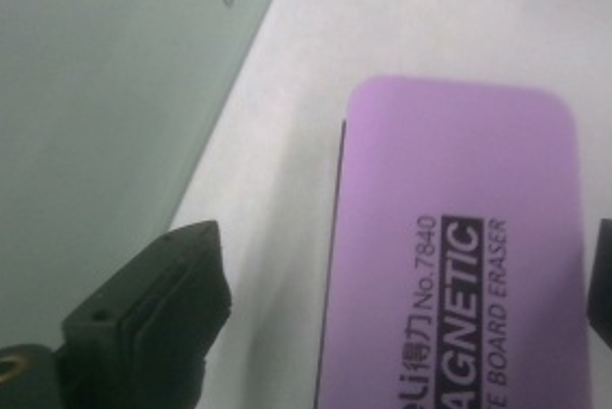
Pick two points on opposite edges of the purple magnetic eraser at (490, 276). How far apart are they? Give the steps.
Physical size ≈ 4.9 cm
Edges: (331, 276), (580, 276)
Size in pixels = 580 − 331 = 249 px
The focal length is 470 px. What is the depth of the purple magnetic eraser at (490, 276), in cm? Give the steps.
Depth = focal length × physical size ÷ size in pixels = 470 × 4.9 ÷ 249 = 9.2 cm
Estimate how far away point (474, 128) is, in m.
0.10
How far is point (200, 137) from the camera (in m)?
0.12
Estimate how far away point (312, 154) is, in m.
0.13
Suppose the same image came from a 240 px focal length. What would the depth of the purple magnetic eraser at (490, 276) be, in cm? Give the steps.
Depth = focal length × physical size ÷ size in pixels = 240 × 4.9 ÷ 249 = 4.7 cm
